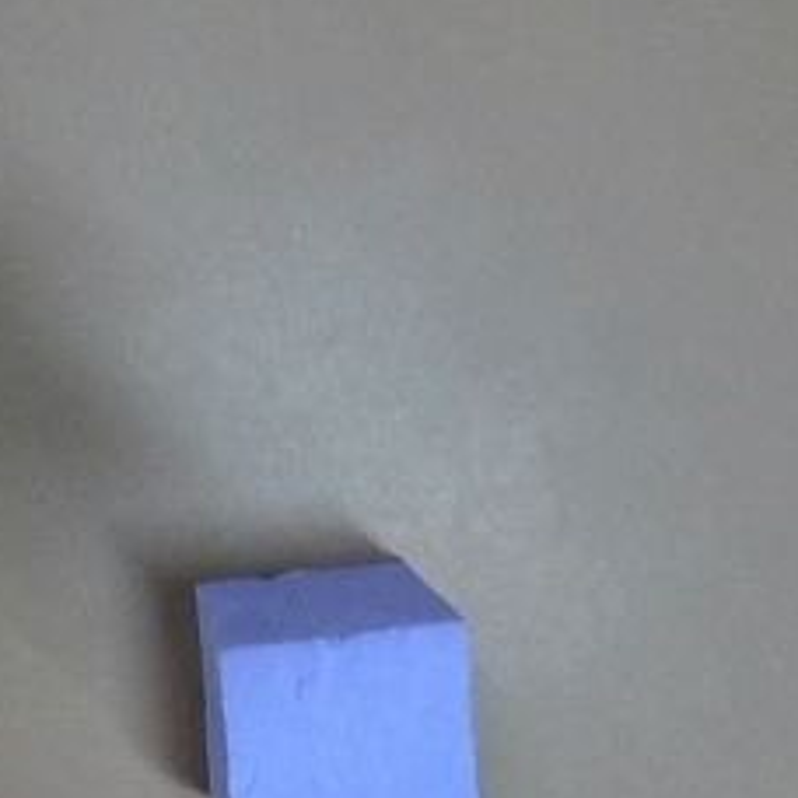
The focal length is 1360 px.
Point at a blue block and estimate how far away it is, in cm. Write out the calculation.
Position in the image: (337, 670)
Opposite edges: (211, 743), (471, 712)
Apparent size = √((471 − 211)² + (743 − 712)²) = 262 px
Actual size ≈ 6.0 cm
Depth = focal length × actual size ÷ apparent size = 1360 × 6.0 ÷ 262 = 31.1 cm
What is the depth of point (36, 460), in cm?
34.7
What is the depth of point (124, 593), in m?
0.35
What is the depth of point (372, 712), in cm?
31.1
